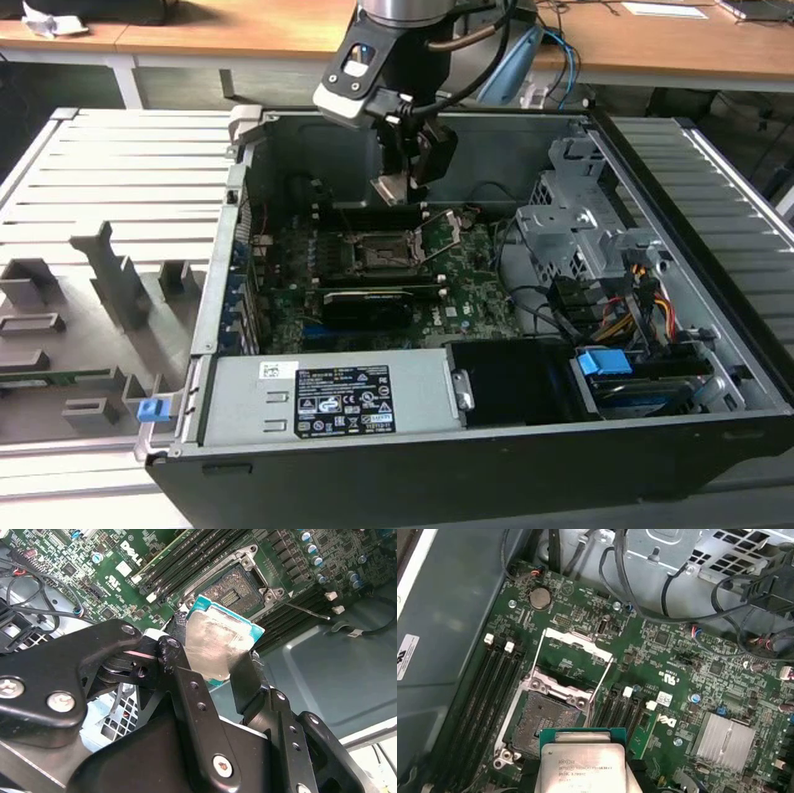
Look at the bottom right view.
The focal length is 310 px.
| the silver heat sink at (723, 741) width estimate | 5 centimetres |
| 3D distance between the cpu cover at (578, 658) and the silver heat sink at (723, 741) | 15 centimetres |
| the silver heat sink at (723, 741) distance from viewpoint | 28 centimetres |
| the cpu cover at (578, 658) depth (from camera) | 29 centimetres |
